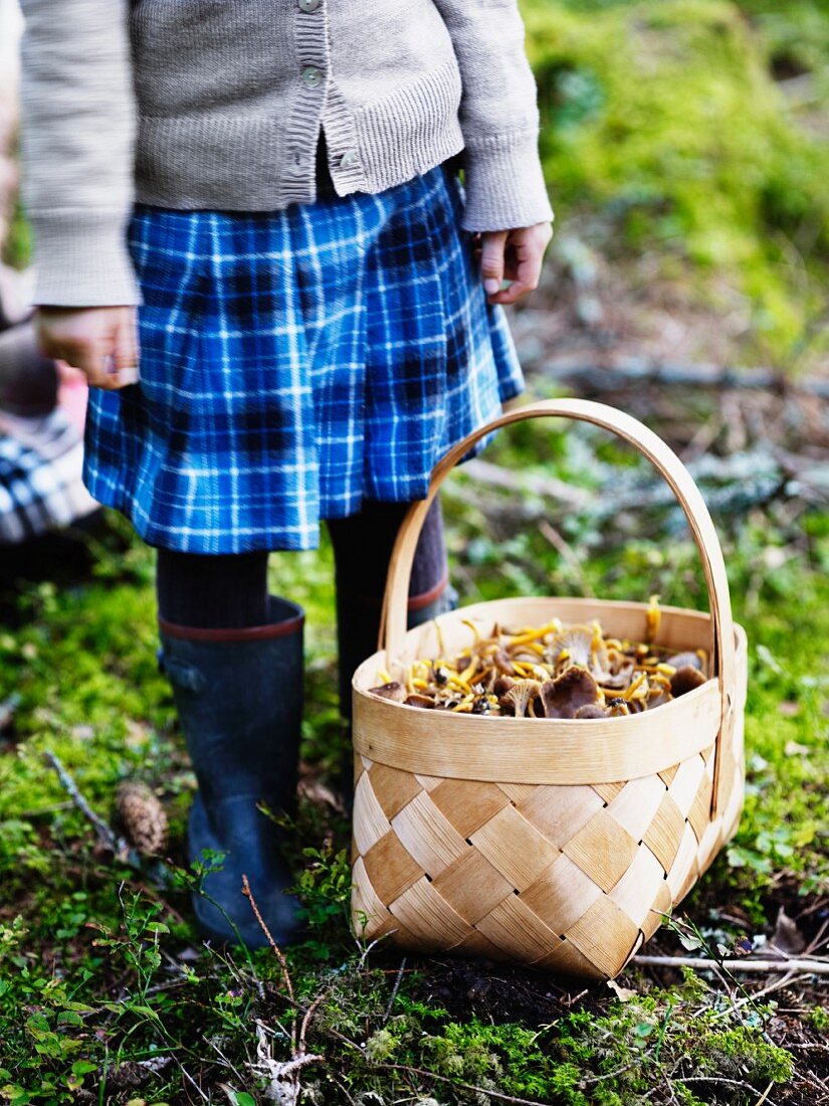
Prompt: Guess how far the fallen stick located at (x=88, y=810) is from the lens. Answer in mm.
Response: Approx. 1315 mm.

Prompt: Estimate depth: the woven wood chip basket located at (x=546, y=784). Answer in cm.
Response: Approx. 104.1 cm.

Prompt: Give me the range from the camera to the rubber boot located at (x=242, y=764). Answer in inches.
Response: Approx. 48.1 in.

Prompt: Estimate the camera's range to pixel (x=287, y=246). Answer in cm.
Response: Approx. 107.2 cm.

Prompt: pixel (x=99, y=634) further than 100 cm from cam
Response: Yes.

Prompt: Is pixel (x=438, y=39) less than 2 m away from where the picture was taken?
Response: Yes.

